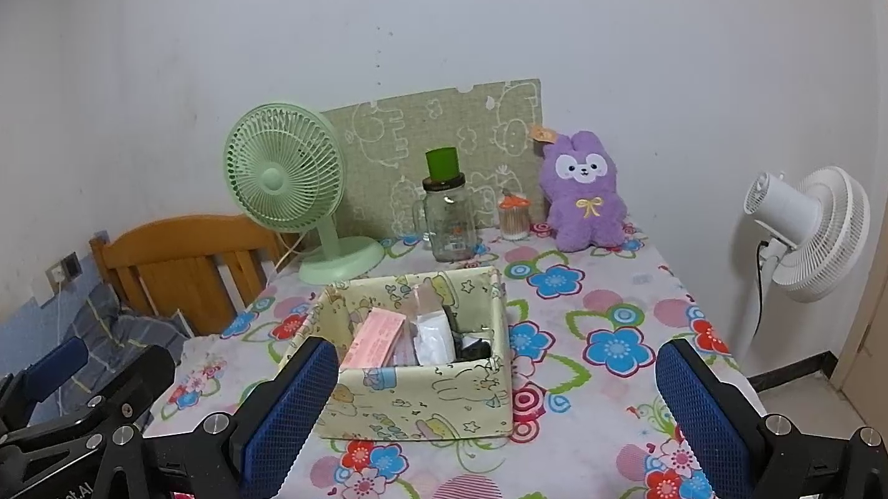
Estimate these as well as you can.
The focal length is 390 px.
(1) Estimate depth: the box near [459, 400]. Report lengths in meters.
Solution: 0.284
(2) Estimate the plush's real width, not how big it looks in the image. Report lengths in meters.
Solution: 0.120
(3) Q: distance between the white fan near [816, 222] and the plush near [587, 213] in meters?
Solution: 0.471
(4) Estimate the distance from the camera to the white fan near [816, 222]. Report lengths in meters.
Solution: 0.549
